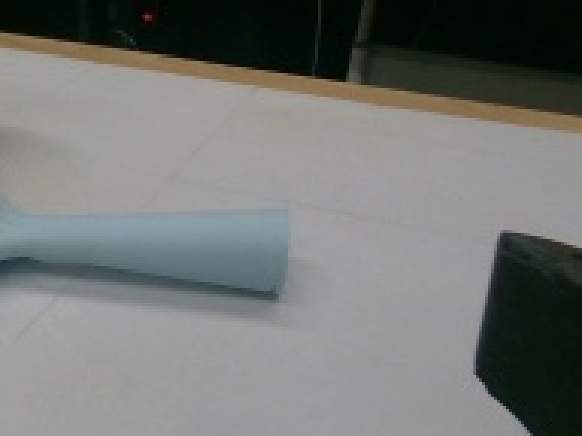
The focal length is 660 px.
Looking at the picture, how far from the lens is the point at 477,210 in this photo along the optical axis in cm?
33.3

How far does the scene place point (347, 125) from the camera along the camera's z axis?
1.336 ft

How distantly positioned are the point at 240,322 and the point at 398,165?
16.4 centimetres

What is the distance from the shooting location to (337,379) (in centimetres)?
21.6

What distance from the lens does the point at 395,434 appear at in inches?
7.87

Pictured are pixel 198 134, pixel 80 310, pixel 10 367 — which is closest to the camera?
pixel 10 367

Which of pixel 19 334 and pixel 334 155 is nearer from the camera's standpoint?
pixel 19 334

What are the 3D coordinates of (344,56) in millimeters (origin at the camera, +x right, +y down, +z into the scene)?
(125, -409, 1751)

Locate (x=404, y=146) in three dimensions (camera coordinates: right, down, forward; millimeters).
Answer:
(60, -39, 389)

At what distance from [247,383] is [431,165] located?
0.201 metres

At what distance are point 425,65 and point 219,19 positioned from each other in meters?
0.531

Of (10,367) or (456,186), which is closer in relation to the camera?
(10,367)

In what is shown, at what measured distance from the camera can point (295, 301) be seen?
249 mm

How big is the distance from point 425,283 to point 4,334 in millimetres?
161

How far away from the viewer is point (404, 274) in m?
0.276

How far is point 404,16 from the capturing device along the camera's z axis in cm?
178.5

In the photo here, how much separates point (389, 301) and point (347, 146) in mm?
141

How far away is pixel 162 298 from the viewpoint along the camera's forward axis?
0.239 metres

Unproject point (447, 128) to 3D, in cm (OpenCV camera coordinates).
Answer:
(8.9, -5.2, 42.0)

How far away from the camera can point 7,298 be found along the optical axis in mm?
225

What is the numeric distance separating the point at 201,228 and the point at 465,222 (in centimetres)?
13.6

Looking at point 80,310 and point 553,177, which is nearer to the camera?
point 80,310

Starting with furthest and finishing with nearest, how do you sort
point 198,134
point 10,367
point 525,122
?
point 525,122, point 198,134, point 10,367
